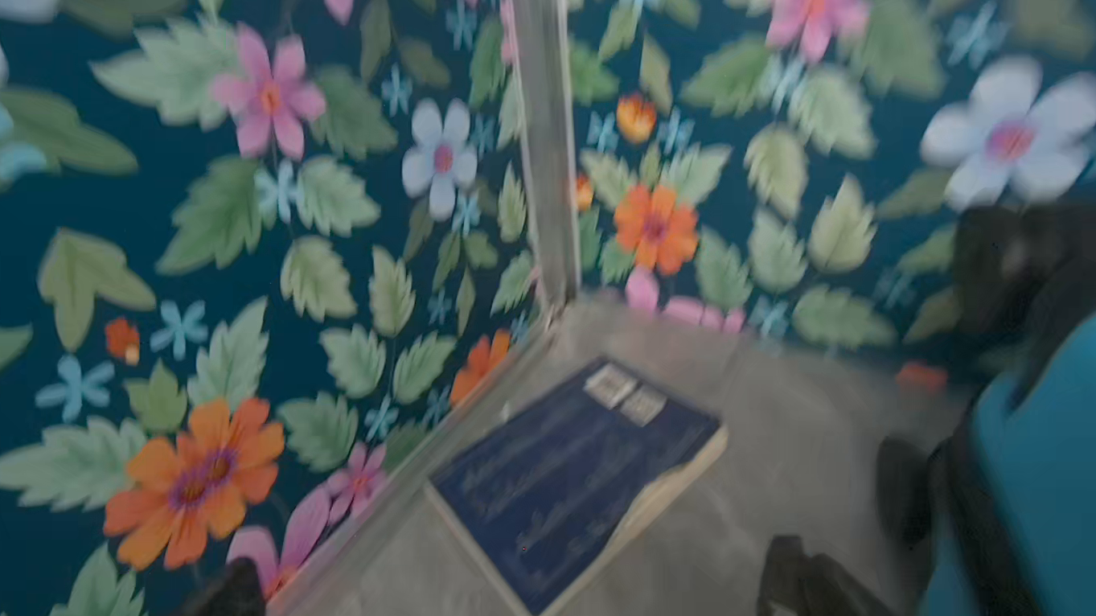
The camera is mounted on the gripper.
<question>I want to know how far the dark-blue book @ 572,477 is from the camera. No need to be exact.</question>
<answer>16in</answer>
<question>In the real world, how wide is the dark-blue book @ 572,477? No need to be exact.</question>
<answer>8in</answer>
